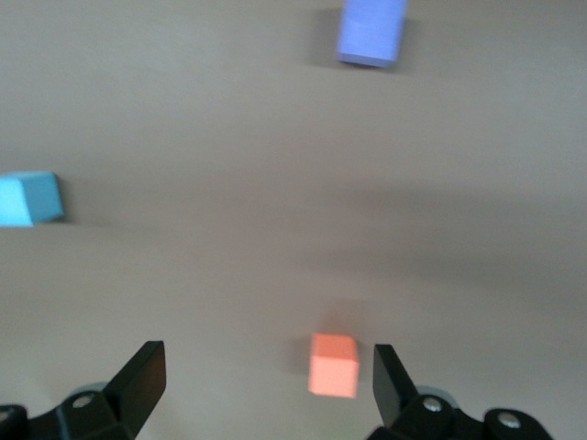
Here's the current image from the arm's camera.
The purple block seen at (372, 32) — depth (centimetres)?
I'd say 37.5 cm.
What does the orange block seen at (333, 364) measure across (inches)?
Probably around 2.8 in.
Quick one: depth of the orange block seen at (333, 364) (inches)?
19.8 in or so.
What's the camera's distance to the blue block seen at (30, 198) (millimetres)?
Its depth is about 464 mm.
